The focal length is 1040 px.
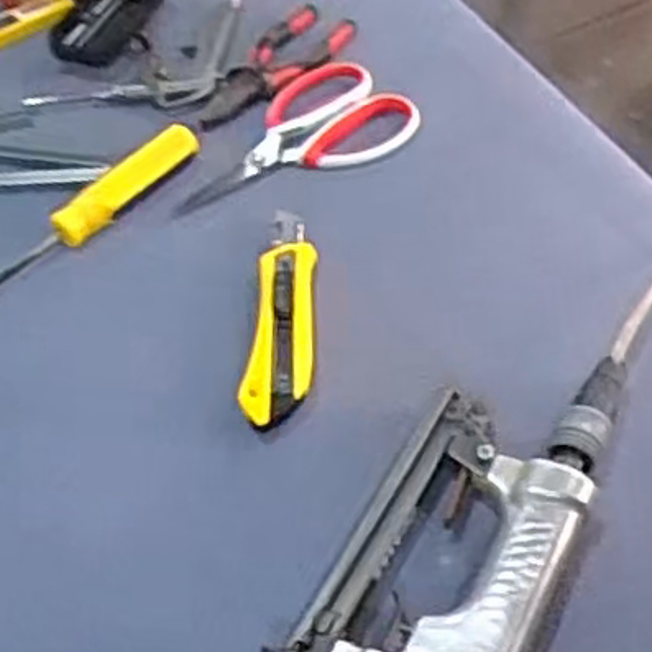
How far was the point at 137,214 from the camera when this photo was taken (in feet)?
2.280

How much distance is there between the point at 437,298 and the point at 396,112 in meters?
0.162

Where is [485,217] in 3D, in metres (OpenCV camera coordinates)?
(0.108, -0.072, 0.700)

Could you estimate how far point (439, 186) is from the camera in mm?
711

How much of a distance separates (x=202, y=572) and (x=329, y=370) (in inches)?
5.59

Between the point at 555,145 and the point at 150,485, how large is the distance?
0.371 m

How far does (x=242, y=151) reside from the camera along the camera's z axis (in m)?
0.731

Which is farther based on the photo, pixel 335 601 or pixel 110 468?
pixel 110 468

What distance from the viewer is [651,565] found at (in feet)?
1.727

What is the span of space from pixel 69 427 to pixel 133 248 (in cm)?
13.9

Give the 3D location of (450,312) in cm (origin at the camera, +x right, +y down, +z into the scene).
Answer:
(7.9, -0.8, 65.0)

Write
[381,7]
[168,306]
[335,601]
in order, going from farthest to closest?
[381,7] > [168,306] > [335,601]

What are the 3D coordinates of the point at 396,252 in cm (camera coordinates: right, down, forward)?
(4.7, -4.8, 68.1)

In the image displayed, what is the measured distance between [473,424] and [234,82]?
35.0 cm

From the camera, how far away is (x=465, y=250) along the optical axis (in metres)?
0.686

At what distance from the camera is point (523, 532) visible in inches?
19.64

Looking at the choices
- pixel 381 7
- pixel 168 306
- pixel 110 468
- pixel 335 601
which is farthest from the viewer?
pixel 381 7

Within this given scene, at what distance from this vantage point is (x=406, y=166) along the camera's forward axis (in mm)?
725

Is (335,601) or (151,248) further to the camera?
(151,248)

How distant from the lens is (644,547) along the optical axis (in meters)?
0.532

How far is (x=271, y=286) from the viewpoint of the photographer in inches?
25.01

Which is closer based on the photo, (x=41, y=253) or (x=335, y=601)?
(x=335, y=601)

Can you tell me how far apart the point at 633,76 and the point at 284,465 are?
156.7cm
